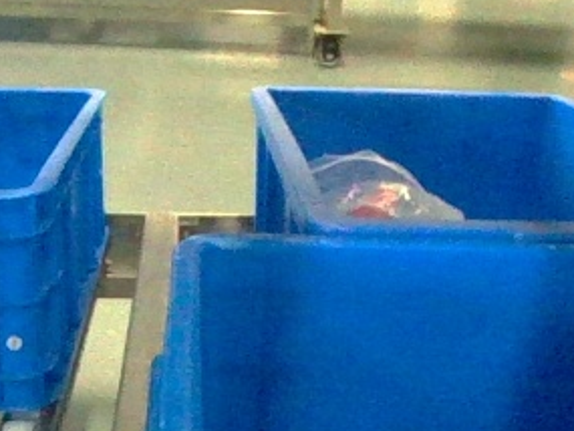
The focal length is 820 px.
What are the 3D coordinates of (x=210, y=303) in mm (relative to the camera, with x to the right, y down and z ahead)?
(-43, 49, 448)

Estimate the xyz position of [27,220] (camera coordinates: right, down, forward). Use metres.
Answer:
(-0.163, 0.003, 0.503)

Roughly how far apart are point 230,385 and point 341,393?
0.067 m

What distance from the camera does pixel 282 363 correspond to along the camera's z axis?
0.471m

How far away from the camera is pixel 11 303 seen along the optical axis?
0.521 meters

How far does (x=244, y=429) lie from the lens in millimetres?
482

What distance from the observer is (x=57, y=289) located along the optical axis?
57.5 cm

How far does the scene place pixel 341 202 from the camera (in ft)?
2.249

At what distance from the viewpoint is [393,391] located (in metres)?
0.488

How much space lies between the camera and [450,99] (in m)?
0.924

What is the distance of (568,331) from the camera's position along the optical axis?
19.19 inches

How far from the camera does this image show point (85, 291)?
0.739 m

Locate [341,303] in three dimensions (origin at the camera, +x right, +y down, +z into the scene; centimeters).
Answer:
(3.0, 5.0, 46.3)
